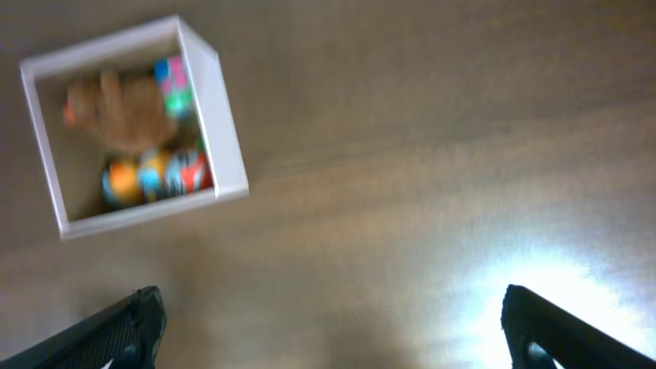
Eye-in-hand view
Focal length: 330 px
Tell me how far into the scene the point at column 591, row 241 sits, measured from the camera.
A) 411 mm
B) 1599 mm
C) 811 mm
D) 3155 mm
A) 411 mm
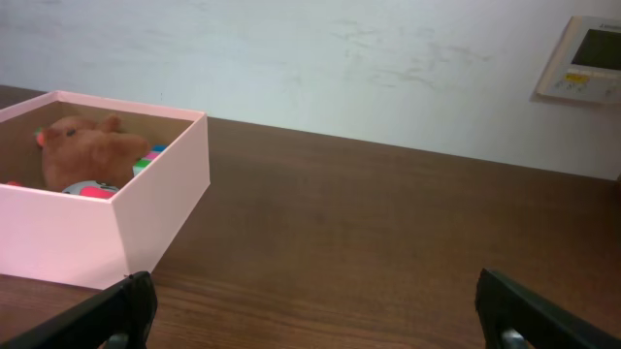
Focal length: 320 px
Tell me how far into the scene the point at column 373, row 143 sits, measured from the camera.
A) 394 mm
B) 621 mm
B) 621 mm
